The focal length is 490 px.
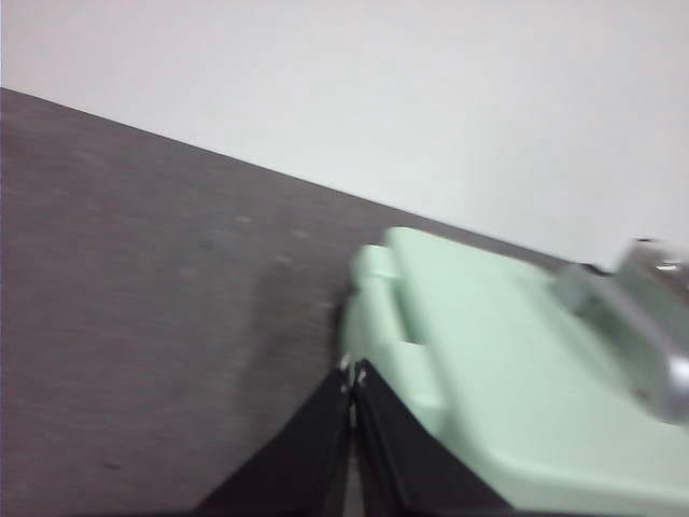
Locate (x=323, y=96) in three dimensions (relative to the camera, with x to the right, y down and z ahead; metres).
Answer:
(-0.040, -0.224, 0.675)

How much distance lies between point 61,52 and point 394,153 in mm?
451

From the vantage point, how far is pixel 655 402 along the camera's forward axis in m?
0.29

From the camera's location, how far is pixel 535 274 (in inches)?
17.39

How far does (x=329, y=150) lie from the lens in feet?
2.34

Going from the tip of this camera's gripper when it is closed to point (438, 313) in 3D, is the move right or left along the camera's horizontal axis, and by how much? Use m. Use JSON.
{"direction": "right", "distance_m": 0.053}

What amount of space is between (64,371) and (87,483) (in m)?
0.08

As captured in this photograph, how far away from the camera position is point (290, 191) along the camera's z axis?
0.68m

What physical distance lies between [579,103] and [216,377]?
2.161 feet

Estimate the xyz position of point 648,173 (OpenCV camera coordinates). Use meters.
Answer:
(0.478, -0.137, 0.794)

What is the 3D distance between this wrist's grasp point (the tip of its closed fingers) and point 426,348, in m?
0.16

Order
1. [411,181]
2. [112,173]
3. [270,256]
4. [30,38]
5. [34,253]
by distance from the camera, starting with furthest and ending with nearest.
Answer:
1. [411,181]
2. [30,38]
3. [112,173]
4. [270,256]
5. [34,253]

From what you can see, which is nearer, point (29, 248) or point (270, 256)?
point (29, 248)

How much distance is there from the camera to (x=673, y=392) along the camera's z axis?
0.28m

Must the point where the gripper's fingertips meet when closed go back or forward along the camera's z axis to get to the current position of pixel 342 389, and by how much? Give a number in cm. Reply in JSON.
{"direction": "back", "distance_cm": 2.1}

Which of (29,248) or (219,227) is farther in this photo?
(219,227)

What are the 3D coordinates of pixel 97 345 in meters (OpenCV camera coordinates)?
(-0.158, 0.053, 0.304)

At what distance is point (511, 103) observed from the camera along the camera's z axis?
71.1 centimetres

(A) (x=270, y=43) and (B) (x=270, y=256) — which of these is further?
(A) (x=270, y=43)

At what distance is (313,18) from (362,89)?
10.8cm

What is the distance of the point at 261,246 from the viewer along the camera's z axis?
1.637ft

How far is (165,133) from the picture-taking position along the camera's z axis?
67.1 centimetres

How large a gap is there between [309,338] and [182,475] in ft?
0.51

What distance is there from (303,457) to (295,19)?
2.121 feet

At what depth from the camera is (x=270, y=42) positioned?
2.085 ft

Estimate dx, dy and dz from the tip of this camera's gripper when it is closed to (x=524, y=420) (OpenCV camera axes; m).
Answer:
(0.084, 0.050, 0.119)

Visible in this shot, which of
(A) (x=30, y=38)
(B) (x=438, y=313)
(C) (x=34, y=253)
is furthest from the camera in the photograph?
(A) (x=30, y=38)
